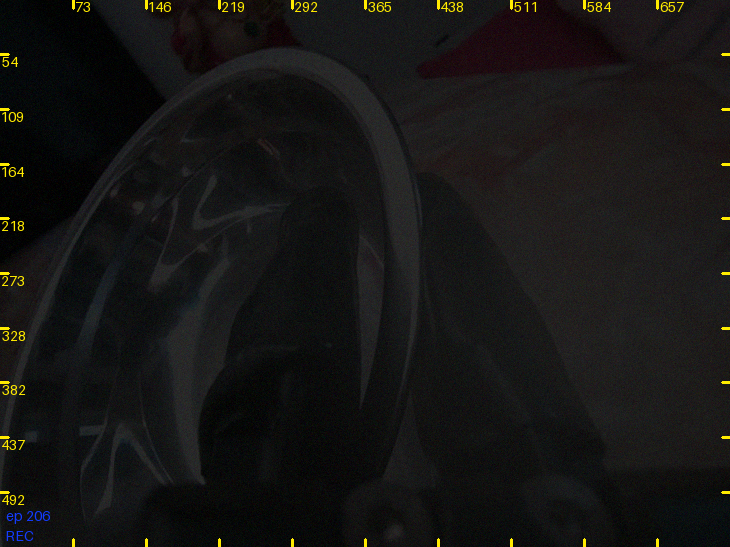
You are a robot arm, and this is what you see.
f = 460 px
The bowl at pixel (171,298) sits 16 cm from the camera.
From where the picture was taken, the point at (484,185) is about 29 cm away.
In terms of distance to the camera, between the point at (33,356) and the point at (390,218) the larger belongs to the point at (33,356).
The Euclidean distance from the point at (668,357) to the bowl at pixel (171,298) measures 17 cm.
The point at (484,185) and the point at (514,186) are 2 cm apart.
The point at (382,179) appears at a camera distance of 8 cm.
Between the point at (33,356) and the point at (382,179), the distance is 14 cm.
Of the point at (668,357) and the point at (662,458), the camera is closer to the point at (662,458).
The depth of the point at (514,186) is 27 cm.
